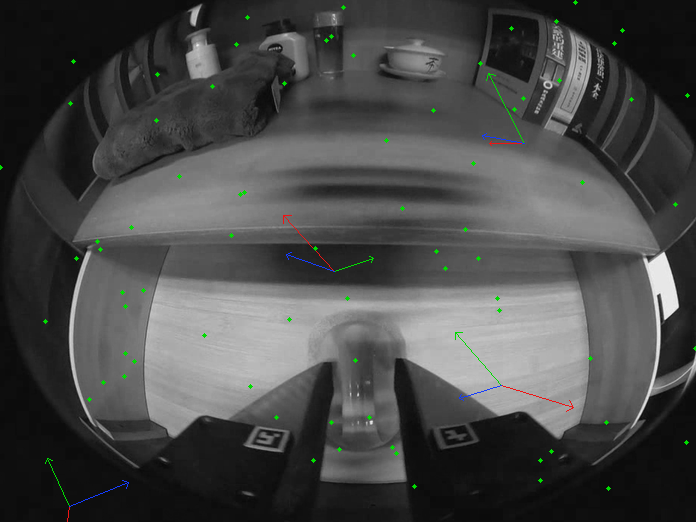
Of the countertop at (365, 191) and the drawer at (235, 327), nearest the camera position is the countertop.
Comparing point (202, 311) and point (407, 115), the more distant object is point (202, 311).
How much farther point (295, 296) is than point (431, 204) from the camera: 4 in.
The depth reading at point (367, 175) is 5 in.
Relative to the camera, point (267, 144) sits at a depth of 5 in.
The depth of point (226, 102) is 4 in.
